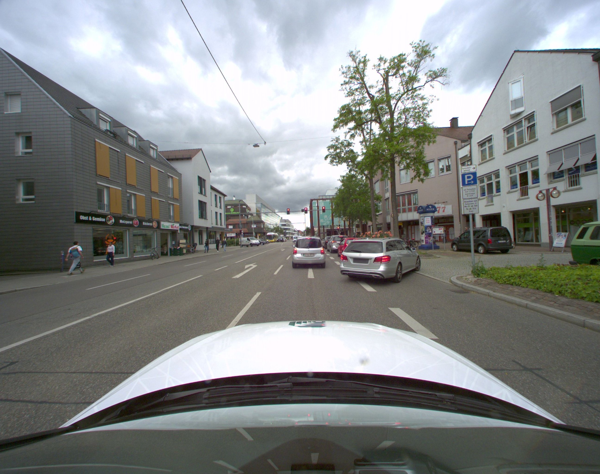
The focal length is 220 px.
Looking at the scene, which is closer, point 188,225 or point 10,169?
point 10,169

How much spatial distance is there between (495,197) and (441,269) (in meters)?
16.6

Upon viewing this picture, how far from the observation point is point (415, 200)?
31074 millimetres

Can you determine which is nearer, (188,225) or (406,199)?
(188,225)

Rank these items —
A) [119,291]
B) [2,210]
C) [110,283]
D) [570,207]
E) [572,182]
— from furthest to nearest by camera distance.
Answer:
[570,207] > [572,182] > [2,210] > [110,283] > [119,291]

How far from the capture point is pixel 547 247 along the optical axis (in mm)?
16454

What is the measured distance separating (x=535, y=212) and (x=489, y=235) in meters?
9.41

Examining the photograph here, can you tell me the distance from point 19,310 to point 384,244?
9308 mm

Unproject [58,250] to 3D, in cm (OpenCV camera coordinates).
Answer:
(-1449, 87, 1322)

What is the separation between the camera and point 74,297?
6311mm

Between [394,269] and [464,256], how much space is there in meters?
10.7

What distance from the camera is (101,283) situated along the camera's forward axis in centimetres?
840

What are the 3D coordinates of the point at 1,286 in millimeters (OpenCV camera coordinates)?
(-11609, 1938, 8622)

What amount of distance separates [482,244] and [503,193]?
804 centimetres

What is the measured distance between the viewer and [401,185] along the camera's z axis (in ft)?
106

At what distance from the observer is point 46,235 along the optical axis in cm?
1327

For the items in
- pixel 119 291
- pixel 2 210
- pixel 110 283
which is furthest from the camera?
pixel 2 210

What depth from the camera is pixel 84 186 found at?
14.0 m

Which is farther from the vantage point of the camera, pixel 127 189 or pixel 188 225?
pixel 188 225

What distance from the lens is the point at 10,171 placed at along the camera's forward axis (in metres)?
13.3

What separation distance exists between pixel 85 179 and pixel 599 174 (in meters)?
31.3

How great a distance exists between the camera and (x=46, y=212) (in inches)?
522

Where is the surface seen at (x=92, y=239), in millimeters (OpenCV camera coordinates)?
(-13541, 222, 14396)
